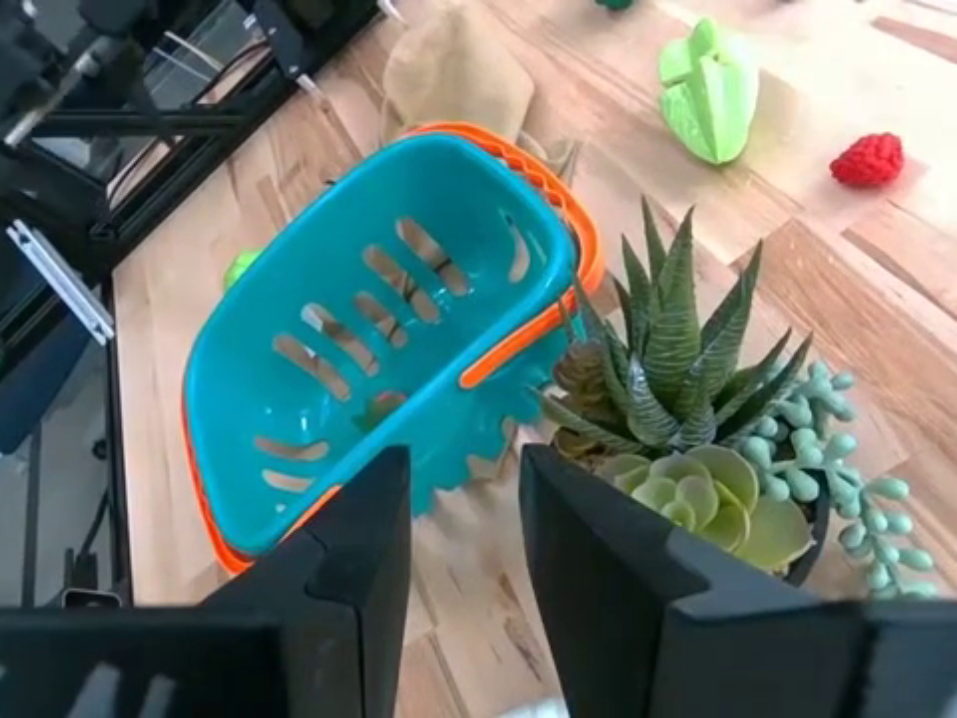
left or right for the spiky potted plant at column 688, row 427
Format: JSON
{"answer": "right"}
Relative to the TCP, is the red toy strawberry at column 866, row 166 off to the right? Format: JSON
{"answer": true}
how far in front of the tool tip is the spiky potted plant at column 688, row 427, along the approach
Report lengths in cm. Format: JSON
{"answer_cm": 9.7}
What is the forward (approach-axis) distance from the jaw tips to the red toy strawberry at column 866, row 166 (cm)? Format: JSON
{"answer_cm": 20.7}
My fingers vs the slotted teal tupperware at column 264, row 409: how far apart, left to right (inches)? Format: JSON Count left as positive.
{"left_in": 4.0}
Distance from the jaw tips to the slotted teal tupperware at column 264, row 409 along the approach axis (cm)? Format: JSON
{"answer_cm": 27.2}
